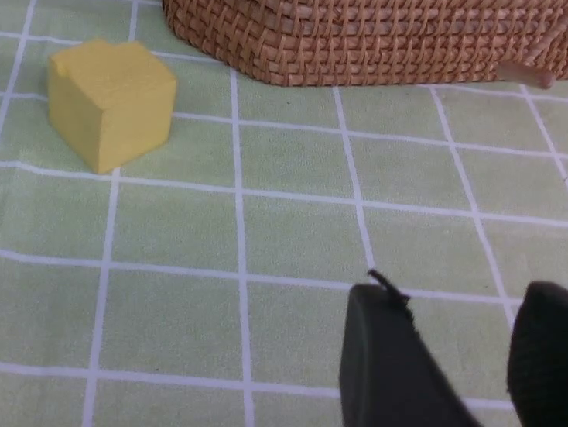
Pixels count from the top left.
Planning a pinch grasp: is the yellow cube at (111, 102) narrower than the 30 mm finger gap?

No.

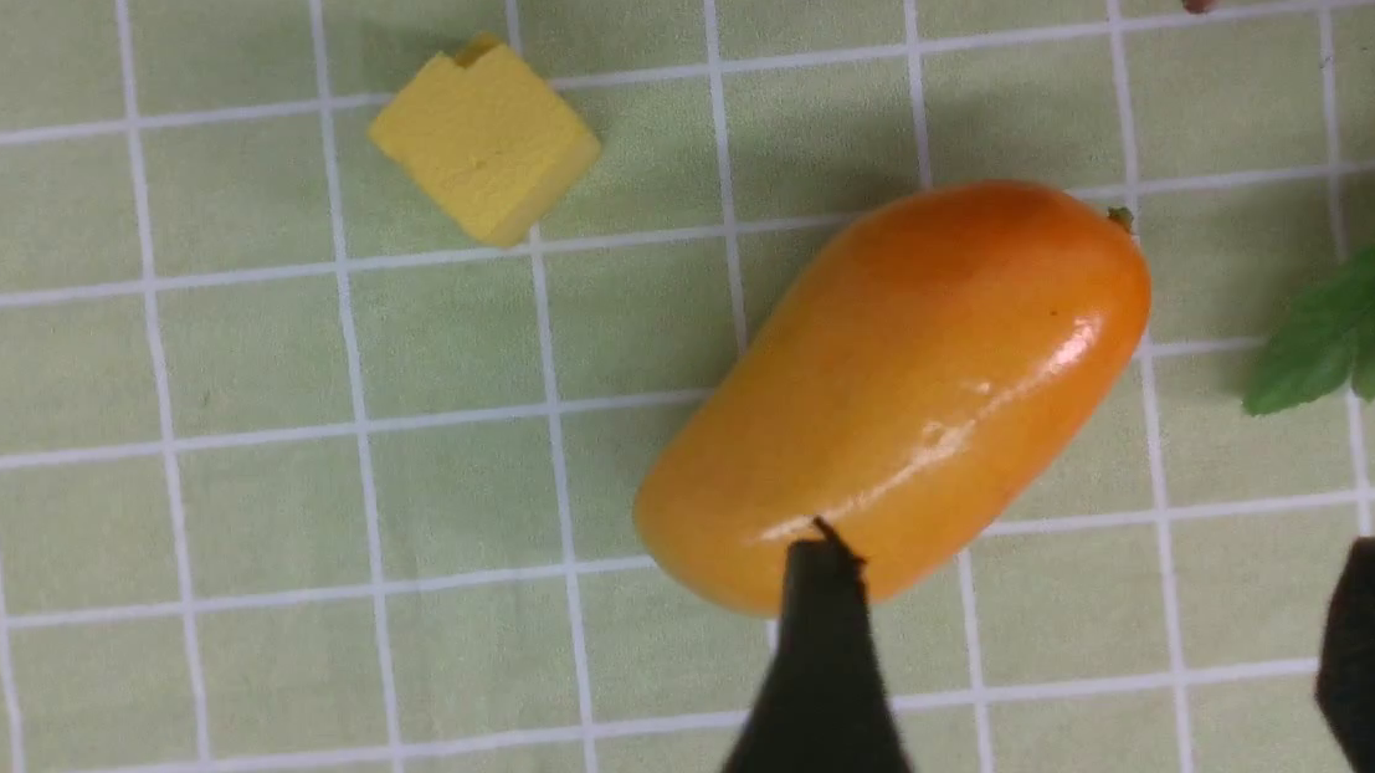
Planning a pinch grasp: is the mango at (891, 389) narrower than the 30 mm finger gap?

No.

